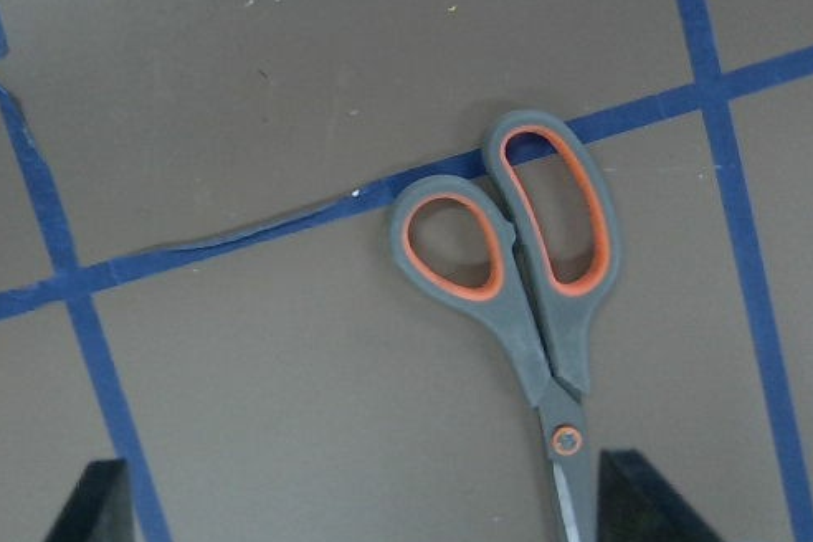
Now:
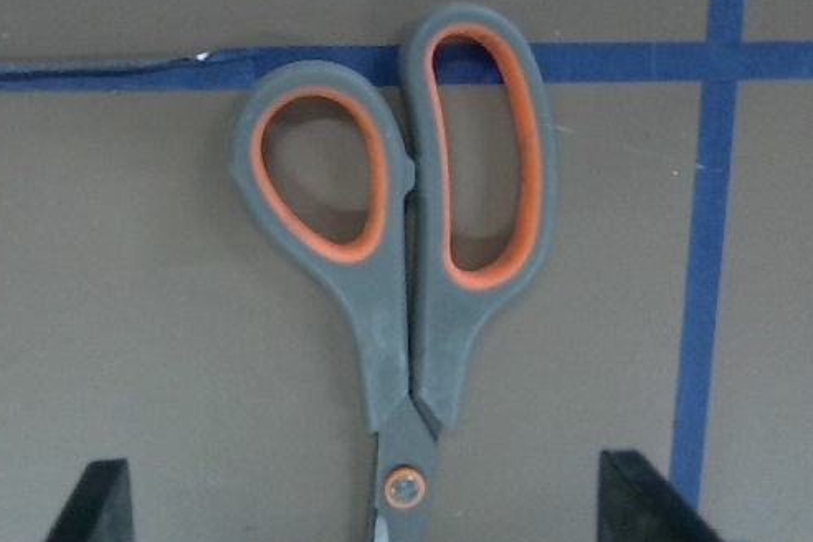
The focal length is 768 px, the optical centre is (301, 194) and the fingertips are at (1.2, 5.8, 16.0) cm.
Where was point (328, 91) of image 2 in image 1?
[441, 195]
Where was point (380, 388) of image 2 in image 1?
[530, 377]
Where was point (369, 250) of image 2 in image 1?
[497, 287]
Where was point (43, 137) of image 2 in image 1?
[271, 271]
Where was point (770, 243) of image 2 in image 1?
[789, 205]
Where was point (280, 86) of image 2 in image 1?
[410, 200]
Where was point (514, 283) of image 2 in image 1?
[605, 283]
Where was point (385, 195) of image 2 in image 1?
[498, 250]
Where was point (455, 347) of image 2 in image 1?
[575, 337]
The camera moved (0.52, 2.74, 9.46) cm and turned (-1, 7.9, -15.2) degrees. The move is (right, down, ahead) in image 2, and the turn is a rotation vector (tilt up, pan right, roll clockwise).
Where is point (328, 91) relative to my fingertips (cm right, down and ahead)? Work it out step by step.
In image 1: (441, 195)
Lens distortion: small
Without the rotation = (441, 195) rotated by (1, -7.9, 15.2) degrees = (331, 204)
Parallax in y = 204 − 91 = 113 px
Pixels from centre = 204 − 194 = 10 px
Depth = (focal length × move down − pixels from centre × move ahead) / parallax = (768 × 2.74 − 10 × 9.46) / 113 = (2104.32 − 94.6) / 113 = 2009.72 / 113 = 17.8 cm
Right of the camera = (x − centre x) × depth / focal length = (328 − 301) × 17.8 / 768 = 0.6 cm
Down from the camera = (y − centre y) × depth / focal length = (91 − 194) × 17.8 / 768 = -2.4 cm
From the fingertips = (right, down, depth) − fingertips = (0.6, -2.4, 17.8) − (1.2, 5.8, 16.0) = (-0.6, -8.2, 1.8) cm
If I closed now, would that point be between the fingertips? no
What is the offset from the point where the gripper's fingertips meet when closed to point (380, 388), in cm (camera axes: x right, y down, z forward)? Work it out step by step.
In image 1: (530, 377)
Lens distortion: small, but the parallax is too slight for a reliable depth
Depth by eye ≈ 19.1 cm
Right of the camera = (x − centre x) × depth / focal length = (380 − 301) × 19.1 / 768 = 2.0 cm
Down from the camera = (y − centre y) × depth / focal length = (388 − 194) × 19.1 / 768 = 4.8 cm
From the fingertips = (right, down, depth) − fingertips = (2.0, 4.8, 19.1) − (1.2, 5.8, 16.0) = (0.8, -1.0, 3.1) cm
If I closed now, would that point be between the fingertips? no
